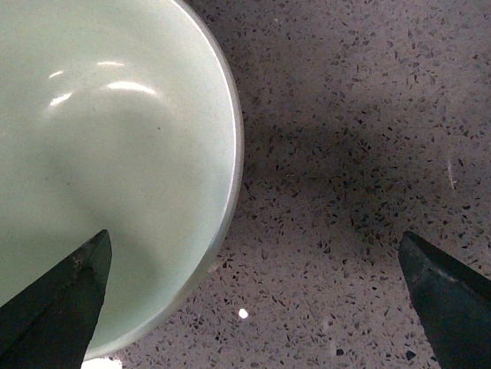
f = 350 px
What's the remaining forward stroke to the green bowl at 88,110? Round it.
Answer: 8 centimeters forward.
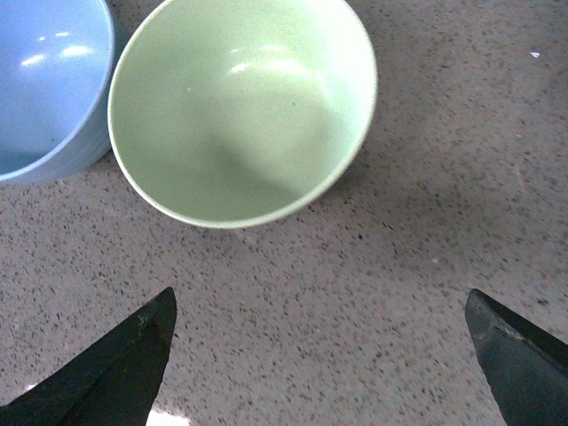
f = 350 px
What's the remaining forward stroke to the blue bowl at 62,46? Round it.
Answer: 21 centimeters forward.
